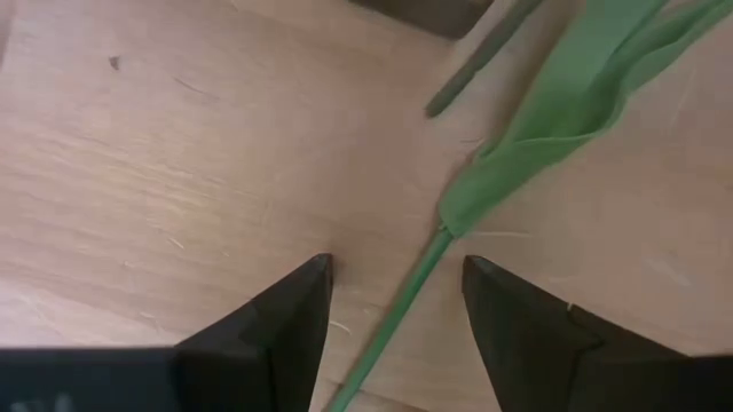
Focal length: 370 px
What's the left-right, up-down, front-back correction to get the jaws on the green stem at (400,300)? 0 millimetres left, 9 millimetres down, 4 millimetres back.
